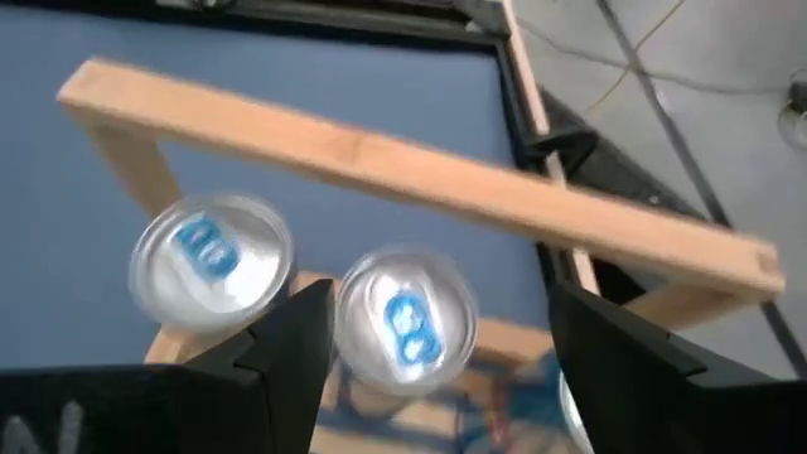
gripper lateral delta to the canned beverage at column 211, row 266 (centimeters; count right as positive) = -7.6
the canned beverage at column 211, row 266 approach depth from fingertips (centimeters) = 2.6
